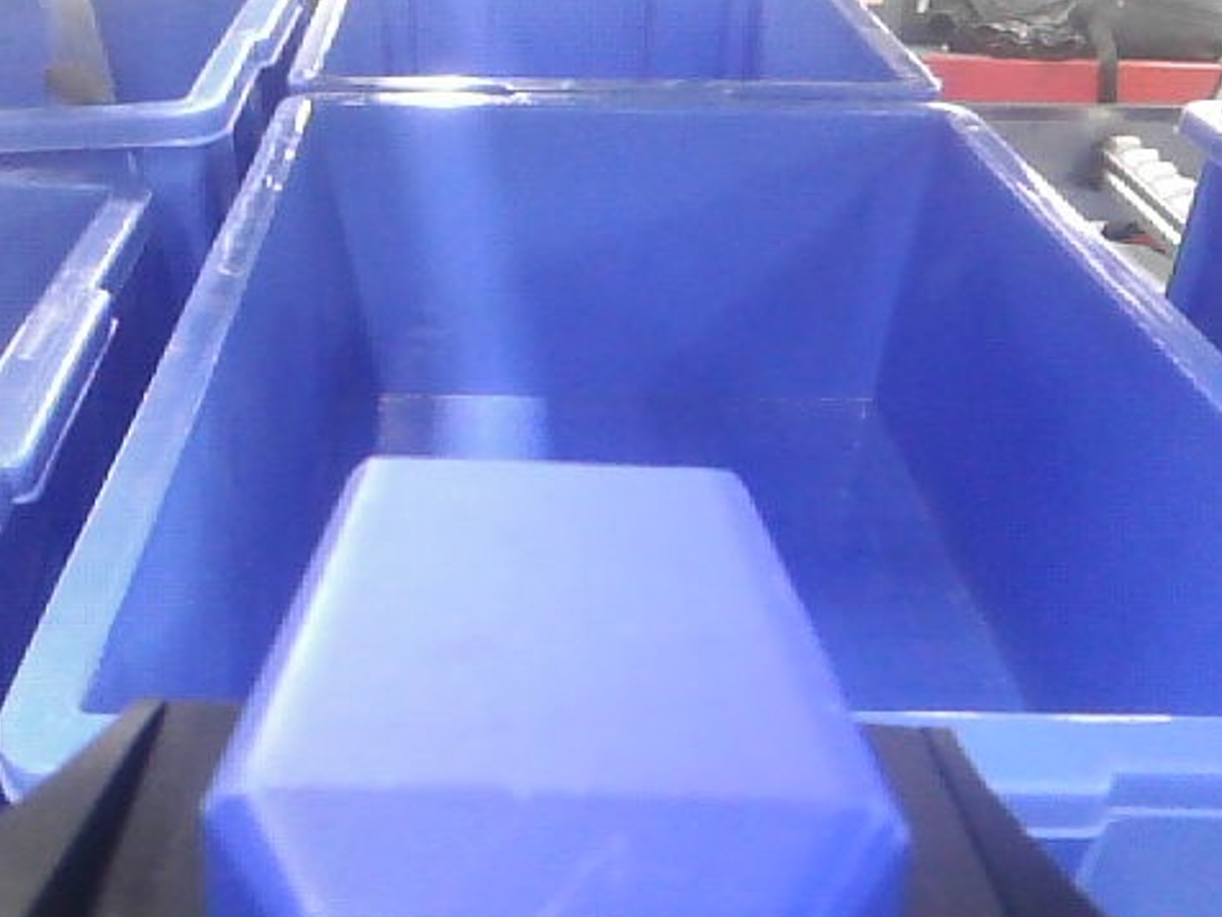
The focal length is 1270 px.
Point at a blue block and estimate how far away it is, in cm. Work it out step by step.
Location: (548, 818)
Opposite edges: (206, 828), (904, 828)
Span in the image = 904 - 206 = 698 px
Physical span ≈ 4.0 cm
Depth = focal length × physical span / span in the image = 1270 × 4.0 / 698 = 7.3 cm
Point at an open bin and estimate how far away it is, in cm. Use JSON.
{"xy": [1048, 612], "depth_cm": 51.0}
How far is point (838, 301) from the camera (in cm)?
70.3
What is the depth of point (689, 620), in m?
0.091
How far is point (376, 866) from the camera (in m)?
0.070
